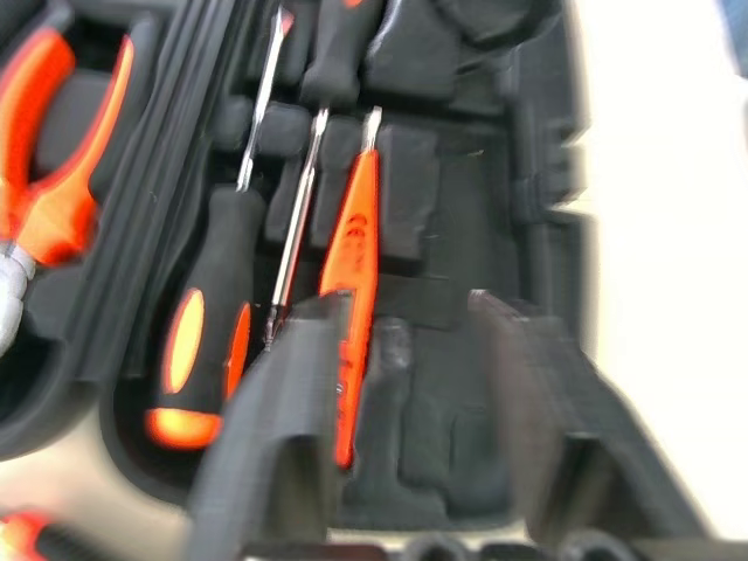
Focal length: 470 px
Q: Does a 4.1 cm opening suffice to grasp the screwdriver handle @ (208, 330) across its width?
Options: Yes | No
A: Yes
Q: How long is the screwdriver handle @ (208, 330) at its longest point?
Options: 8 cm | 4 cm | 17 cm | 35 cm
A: 8 cm
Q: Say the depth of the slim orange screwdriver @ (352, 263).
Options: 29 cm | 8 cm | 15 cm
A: 15 cm
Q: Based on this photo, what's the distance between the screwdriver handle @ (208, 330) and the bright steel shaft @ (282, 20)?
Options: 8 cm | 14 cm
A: 14 cm
